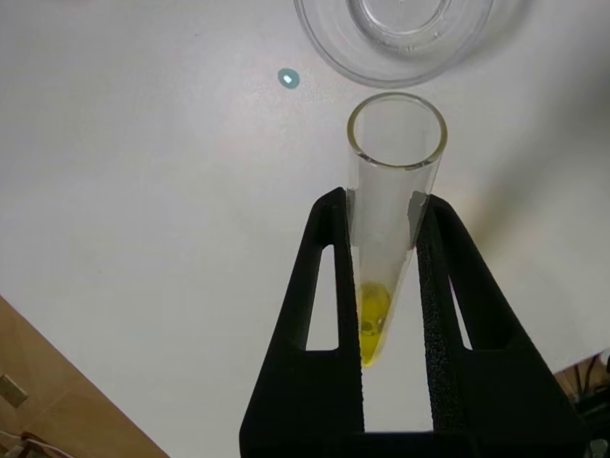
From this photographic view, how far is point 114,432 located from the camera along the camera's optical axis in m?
1.858

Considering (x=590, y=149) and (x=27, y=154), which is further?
(x=27, y=154)

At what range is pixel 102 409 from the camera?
1.820 m

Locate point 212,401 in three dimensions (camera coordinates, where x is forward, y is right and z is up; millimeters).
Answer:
(401, -76, -144)

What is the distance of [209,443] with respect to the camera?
0.424 meters

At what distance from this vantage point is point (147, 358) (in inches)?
16.00

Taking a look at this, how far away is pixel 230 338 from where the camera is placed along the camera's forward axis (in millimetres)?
367

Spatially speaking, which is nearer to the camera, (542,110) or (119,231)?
(542,110)

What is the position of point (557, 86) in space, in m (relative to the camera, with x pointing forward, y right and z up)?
(0.224, 0.128, 0.072)

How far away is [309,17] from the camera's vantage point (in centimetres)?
25.6

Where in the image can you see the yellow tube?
(393, 203)

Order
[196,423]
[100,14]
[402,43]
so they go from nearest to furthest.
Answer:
[402,43], [100,14], [196,423]

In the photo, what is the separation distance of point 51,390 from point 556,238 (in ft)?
6.770

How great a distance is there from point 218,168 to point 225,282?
0.086 meters

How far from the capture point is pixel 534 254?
261 mm

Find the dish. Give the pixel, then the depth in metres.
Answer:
[349, 37], 0.251 metres

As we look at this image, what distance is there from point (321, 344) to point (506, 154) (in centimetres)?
18.2

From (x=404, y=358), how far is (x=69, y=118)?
28.5 centimetres

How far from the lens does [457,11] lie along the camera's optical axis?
22.7 centimetres
